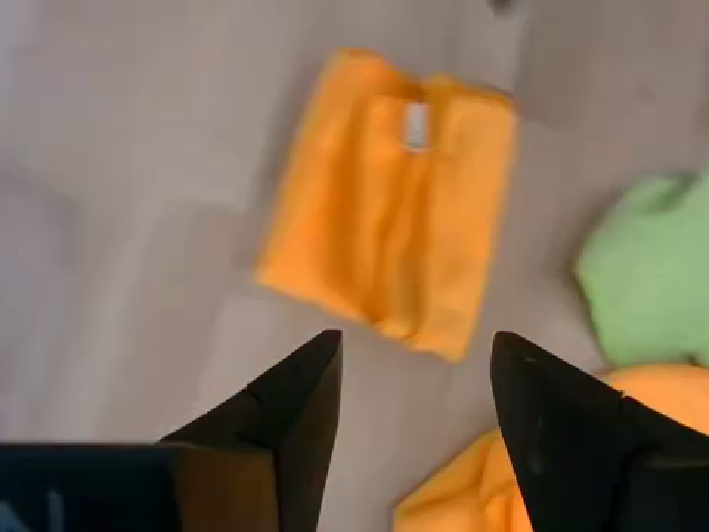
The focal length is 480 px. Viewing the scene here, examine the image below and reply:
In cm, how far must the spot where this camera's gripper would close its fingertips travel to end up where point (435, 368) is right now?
18.4

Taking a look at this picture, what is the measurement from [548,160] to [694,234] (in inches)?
3.88

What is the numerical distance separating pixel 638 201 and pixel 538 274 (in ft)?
0.241

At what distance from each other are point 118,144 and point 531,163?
24.9 cm

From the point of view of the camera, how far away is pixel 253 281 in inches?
10.85

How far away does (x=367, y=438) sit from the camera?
0.275m

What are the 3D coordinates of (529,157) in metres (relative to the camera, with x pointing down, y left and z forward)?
(-0.071, -0.114, 0.307)

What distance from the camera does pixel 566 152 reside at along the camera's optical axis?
31.1 centimetres

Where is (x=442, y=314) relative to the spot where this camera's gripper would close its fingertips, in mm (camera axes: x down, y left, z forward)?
(5, -32, 144)

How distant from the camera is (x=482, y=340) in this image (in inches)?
11.42

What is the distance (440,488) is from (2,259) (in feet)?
0.882

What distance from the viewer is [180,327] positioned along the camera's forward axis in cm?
26.8

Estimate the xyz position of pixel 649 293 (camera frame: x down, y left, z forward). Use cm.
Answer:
(1.7, -18.5, 28.9)

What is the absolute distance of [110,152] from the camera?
272 mm

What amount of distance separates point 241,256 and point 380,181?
9.0 cm

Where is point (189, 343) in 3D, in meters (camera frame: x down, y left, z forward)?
(0.043, 0.091, 0.267)

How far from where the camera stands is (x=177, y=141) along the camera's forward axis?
278 mm

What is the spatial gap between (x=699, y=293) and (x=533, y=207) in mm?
121

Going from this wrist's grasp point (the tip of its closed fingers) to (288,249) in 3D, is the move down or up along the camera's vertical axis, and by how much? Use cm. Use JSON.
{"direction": "up", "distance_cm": 2.9}

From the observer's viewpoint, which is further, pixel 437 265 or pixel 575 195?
pixel 575 195

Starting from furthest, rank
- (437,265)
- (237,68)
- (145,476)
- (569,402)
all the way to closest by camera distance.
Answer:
(237,68) > (437,265) > (569,402) > (145,476)

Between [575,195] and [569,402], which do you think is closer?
[569,402]

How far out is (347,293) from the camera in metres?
0.264

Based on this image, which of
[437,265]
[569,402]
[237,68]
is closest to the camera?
[569,402]

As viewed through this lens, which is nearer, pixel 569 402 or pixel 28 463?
pixel 28 463

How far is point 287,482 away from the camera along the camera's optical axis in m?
0.062

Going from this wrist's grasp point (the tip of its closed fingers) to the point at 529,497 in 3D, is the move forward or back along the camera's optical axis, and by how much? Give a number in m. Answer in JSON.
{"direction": "back", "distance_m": 0.025}
